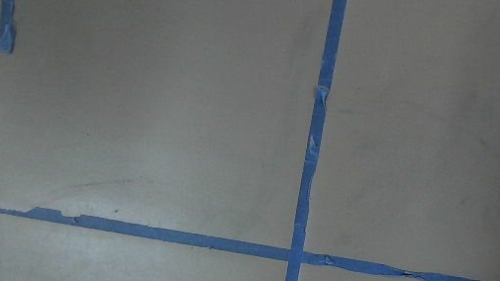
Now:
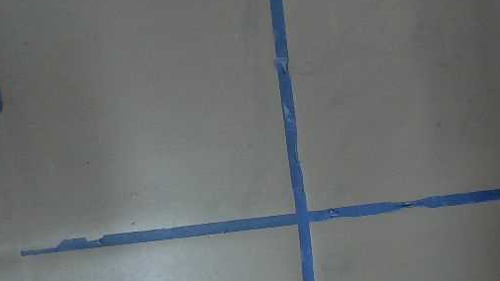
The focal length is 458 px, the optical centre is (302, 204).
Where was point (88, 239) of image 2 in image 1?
[64, 214]
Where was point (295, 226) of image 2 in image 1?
[285, 262]
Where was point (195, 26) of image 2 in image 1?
[243, 27]
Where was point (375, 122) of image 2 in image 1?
[399, 180]
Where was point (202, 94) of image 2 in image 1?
[229, 99]
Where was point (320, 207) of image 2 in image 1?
[316, 250]
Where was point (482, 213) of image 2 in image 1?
out of view
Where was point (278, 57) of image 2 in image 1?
[320, 86]
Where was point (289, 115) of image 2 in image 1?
[313, 147]
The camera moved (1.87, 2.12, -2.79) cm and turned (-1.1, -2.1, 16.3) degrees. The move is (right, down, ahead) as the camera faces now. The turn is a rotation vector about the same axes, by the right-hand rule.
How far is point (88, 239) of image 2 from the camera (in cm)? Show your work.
In image 1: (64, 214)
Lens distortion: small
With the camera's turn undone = (64, 214) rotated by (1.1, 2.1, -16.3) degrees = (96, 268)
Shift in y = 268 − 239 = 29 px
Pixels from centre = 268 − 204 = 64 px
Depth = (focal length × move down − pixels from centre × move ahead) / shift = (458 × 2.12 − 64 × (-2.79)) / 29 = (970.96 − (-178.56)) / 29 = 1149.52 / 29 = 39.6 cm
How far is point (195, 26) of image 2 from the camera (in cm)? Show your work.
In image 1: (243, 27)
Lens distortion: small
With the camera's turn undone = (243, 27) rotated by (1.1, 2.1, -16.3) degrees = (211, 39)
Shift in x = 211 − 195 = 16 px
Pixels from centre = 211 − 302 = -91 px
Depth = (focal length × move right − pixels from centre × move ahead) / shift = (458 × 1.87 − (-91) × (-2.79)) / 16 = (856.46 − 253.89) / 16 = 602.57 / 16 = 37.7 cm
